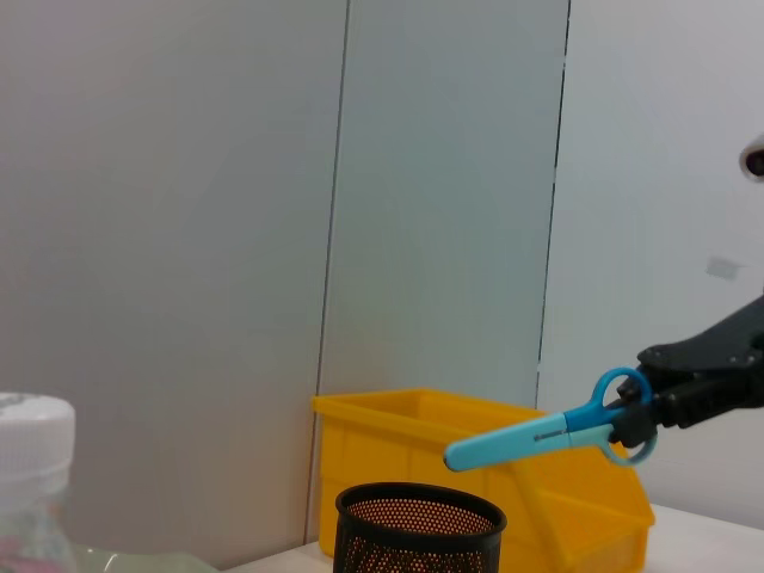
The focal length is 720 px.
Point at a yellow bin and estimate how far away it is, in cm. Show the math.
Location: (579, 513)
Endpoints: (321, 467), (646, 498)
Apparent size = √((646 − 321)² + (498 − 467)²) = 326 px
True size ≈ 24.1 cm
Depth = focal length × true size / apparent size = 720 × 24.1 / 326 = 53.2 cm
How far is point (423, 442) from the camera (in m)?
0.500
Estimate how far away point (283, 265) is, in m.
0.559
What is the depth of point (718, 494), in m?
0.787
